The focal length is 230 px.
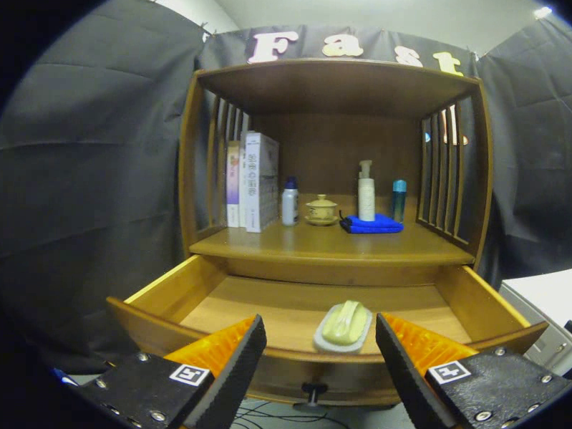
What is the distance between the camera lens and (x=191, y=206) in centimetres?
41.8

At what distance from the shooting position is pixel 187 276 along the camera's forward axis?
1.243 ft

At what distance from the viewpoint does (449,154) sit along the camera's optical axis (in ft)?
1.352

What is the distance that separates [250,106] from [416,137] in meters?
0.498

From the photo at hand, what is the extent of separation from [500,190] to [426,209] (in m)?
0.681

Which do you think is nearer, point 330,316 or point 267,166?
point 330,316

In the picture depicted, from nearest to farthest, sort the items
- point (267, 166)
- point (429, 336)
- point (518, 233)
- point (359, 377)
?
point (429, 336) → point (359, 377) → point (267, 166) → point (518, 233)

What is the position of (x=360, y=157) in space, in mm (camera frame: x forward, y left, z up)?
(649, -216, 196)

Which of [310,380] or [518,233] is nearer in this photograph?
[310,380]

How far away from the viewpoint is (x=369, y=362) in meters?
0.147

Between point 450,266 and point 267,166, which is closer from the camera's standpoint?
point 450,266

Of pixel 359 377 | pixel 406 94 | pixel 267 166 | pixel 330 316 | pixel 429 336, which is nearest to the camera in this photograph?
pixel 429 336

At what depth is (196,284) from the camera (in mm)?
407

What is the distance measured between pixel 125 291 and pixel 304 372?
0.964 metres

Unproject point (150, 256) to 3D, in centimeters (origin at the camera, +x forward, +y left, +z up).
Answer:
(87.9, 59.2, -20.1)

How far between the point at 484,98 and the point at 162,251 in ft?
3.924

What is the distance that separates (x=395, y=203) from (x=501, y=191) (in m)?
0.794

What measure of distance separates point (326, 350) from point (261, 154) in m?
0.454

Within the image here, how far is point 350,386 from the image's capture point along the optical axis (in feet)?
0.515

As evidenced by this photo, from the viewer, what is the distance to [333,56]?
100.9cm

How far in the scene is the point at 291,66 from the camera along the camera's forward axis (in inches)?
13.36

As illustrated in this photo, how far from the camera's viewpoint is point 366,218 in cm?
58.4

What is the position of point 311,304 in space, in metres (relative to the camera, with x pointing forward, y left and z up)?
(0.413, -0.045, -0.196)
